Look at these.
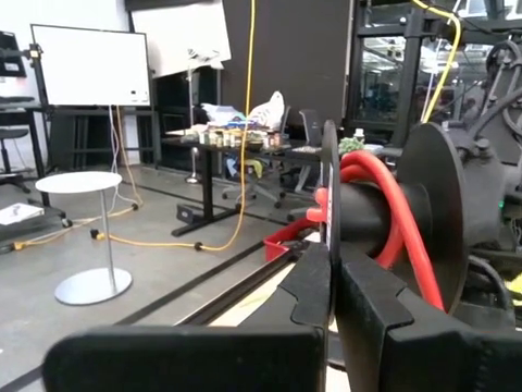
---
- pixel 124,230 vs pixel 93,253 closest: pixel 93,253
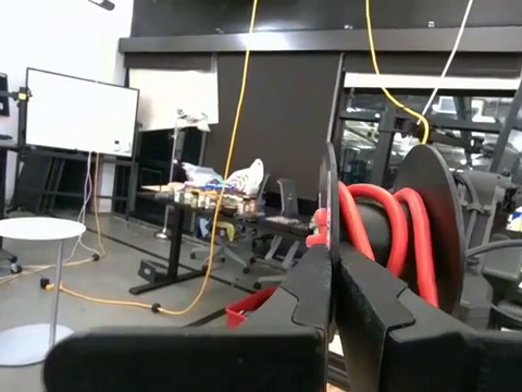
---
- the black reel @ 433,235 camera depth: 0.11 m
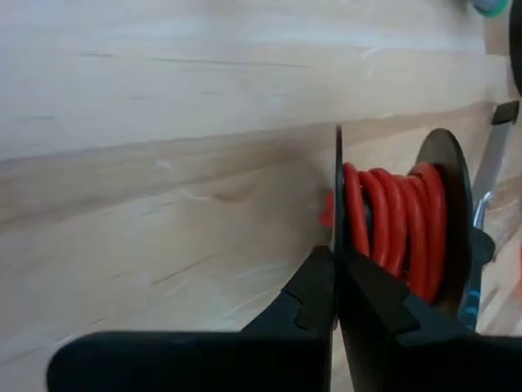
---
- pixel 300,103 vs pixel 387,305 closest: pixel 387,305
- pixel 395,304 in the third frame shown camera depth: 0.06 m
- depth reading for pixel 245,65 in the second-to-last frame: 3.84 m
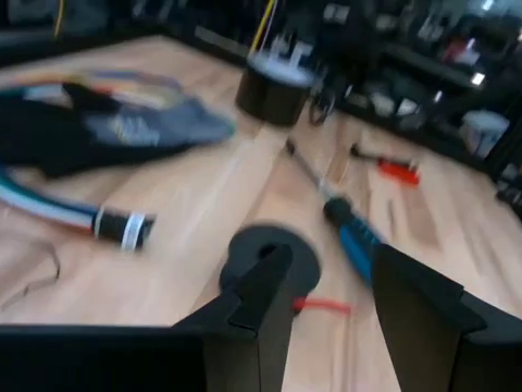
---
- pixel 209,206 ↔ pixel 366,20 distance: 0.35 m
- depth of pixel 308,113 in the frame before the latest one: 0.14 m
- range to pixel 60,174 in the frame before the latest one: 0.09 m
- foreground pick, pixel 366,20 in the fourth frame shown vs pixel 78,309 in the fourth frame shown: pixel 78,309 in the fourth frame shown
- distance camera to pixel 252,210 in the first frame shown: 3.67 m
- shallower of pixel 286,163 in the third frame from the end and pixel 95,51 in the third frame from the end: pixel 286,163 in the third frame from the end
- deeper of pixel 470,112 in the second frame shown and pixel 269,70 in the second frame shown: pixel 269,70 in the second frame shown
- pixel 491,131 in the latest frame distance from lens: 0.69 m
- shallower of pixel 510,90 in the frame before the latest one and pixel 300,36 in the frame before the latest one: pixel 300,36 in the frame before the latest one
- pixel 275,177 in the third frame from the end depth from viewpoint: 3.71 m
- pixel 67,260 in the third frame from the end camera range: 3.48 m
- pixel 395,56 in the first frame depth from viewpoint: 3.27 m
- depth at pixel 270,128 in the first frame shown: 2.62 m
